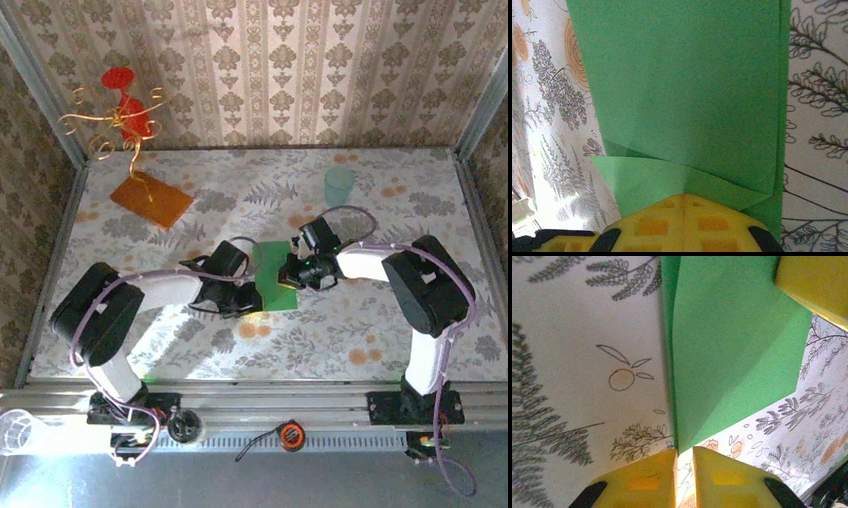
Query: The paper at pixel [732, 350] sits on which side of the fingers, left or right?
Result: It's right for the paper at pixel [732, 350].
Query: What's the forward offset of the paper at pixel [732, 350] from the fingertips along the tool axis in centimetres? No need to be exact.
Result: Approximately 2 cm.
